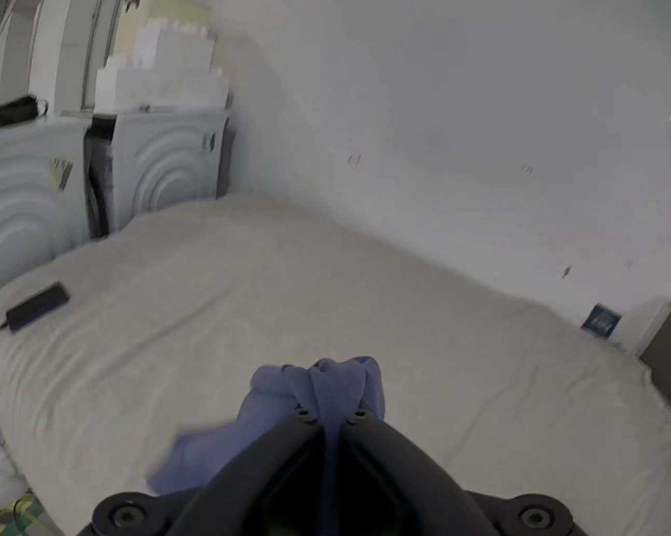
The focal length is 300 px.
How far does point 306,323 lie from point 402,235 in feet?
2.275

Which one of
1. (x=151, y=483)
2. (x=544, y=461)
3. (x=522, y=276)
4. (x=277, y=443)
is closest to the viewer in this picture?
(x=277, y=443)

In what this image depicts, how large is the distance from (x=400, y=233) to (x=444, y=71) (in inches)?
26.12

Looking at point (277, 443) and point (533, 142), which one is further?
point (533, 142)

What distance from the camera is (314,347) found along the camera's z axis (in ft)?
1.873

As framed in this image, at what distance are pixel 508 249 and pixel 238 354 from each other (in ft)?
3.362

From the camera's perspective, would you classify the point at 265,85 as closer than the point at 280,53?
No

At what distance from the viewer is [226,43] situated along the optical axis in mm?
1112

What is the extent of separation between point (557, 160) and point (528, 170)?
0.126 meters

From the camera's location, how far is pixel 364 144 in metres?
1.096

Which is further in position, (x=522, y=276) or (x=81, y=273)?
(x=522, y=276)

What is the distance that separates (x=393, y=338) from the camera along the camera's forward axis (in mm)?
652

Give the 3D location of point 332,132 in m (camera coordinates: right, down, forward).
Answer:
(-0.011, -0.556, 1.121)

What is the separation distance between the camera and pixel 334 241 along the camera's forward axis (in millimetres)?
1018

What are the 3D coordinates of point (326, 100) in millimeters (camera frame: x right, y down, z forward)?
(-34, -684, 1077)

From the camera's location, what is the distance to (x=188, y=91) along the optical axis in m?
0.919

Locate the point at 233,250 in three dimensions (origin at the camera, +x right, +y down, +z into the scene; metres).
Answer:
(-0.285, -0.048, 0.796)

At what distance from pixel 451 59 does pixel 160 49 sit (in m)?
1.027

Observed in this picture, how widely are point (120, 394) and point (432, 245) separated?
1112 millimetres

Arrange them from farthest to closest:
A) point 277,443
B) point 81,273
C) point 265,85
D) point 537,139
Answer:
point 265,85
point 537,139
point 81,273
point 277,443

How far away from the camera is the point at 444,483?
56mm

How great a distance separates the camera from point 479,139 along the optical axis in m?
0.924

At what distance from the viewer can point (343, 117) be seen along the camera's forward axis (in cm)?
108.2
